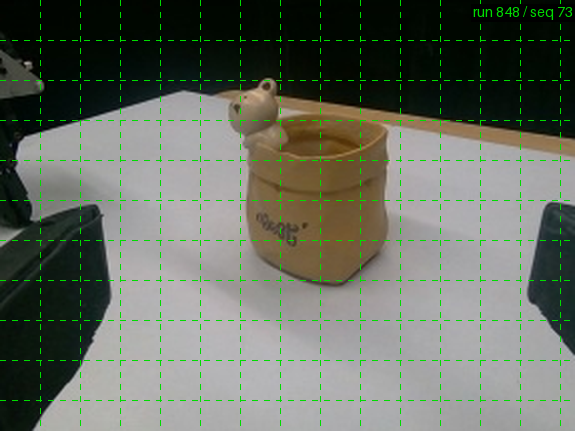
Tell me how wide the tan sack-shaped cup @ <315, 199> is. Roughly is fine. approx. 8 centimeters
